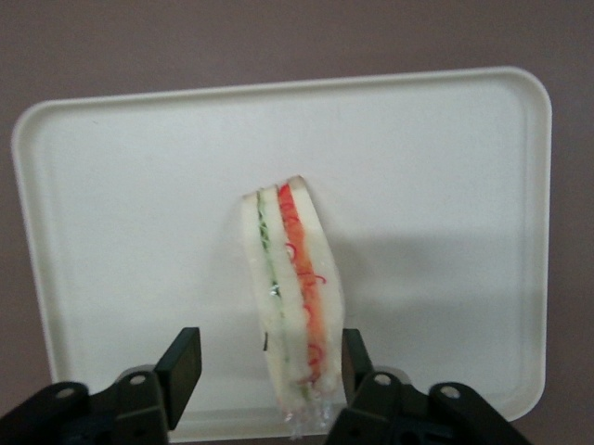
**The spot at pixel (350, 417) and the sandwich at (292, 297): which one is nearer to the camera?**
The spot at pixel (350, 417).

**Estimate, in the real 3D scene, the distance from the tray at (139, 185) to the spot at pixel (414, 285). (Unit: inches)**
About 8.6 in.

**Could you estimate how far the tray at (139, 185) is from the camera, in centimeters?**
About 26.5 cm.

